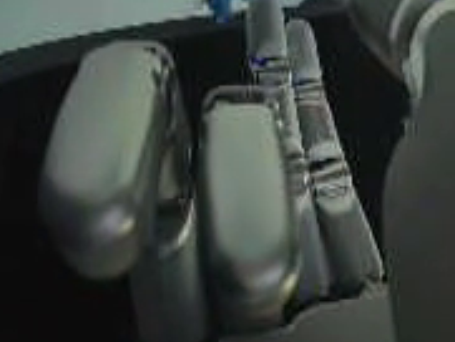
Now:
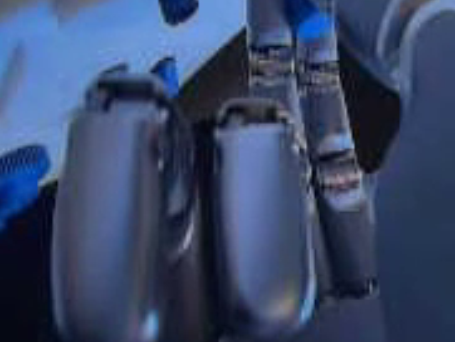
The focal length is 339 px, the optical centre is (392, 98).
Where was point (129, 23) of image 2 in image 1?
out of view
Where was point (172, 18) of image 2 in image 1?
out of view
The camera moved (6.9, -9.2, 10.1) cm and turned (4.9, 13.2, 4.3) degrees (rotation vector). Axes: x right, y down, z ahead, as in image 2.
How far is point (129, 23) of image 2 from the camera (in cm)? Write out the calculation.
In image 1: out of view, so can't triangulate
Estimated depth ≈ 12.3 cm
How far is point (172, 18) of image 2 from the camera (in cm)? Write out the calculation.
In image 1: out of view, so can't triangulate
Estimated depth ≈ 10.2 cm
